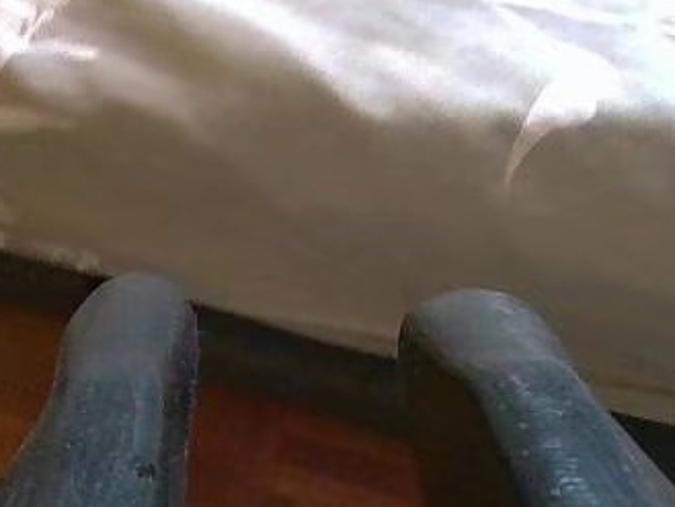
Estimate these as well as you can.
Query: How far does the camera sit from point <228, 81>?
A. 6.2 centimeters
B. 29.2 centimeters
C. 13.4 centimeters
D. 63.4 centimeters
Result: B. 29.2 centimeters
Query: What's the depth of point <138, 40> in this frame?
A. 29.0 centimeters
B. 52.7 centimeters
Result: A. 29.0 centimeters
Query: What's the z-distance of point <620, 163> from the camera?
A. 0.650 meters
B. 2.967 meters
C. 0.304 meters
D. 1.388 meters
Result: C. 0.304 meters
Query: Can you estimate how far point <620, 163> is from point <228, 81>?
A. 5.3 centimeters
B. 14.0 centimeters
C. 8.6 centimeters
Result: B. 14.0 centimeters
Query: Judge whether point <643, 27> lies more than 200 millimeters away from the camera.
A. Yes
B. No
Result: A. Yes
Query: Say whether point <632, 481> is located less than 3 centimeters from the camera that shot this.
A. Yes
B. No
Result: B. No
